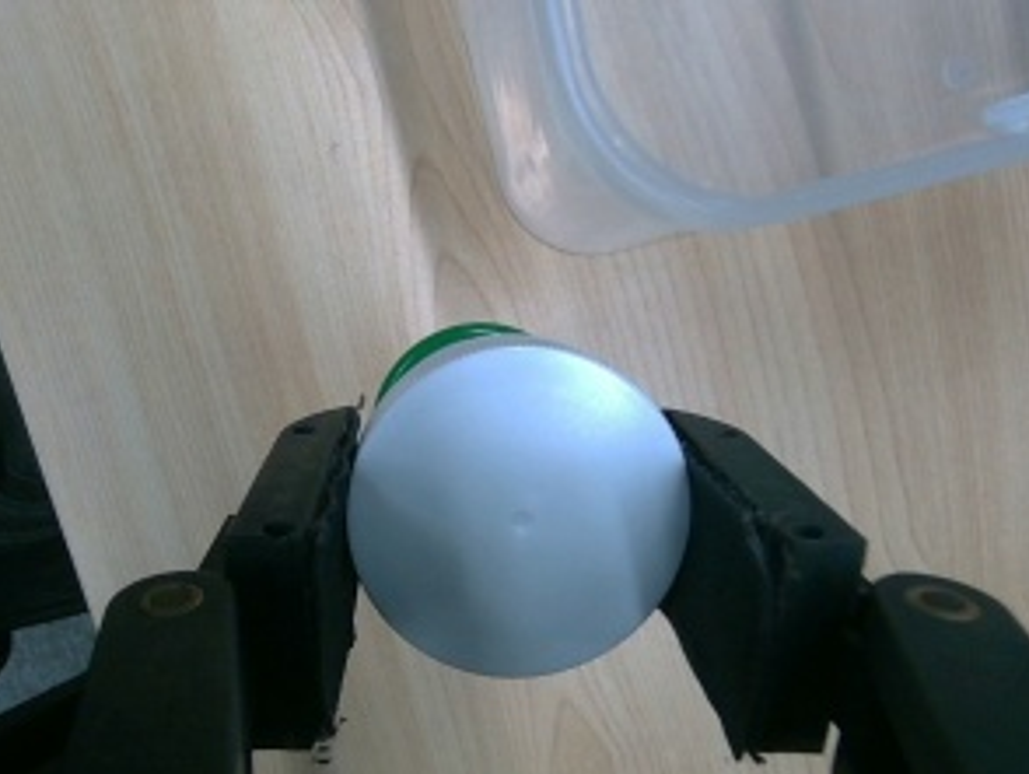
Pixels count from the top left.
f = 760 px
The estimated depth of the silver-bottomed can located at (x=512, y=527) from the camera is 9 centimeters.
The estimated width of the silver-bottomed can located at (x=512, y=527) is 4 centimeters.
